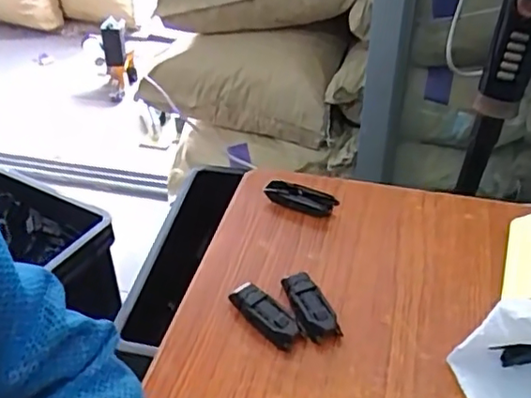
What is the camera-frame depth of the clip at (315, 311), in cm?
44.4
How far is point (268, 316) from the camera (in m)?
0.428
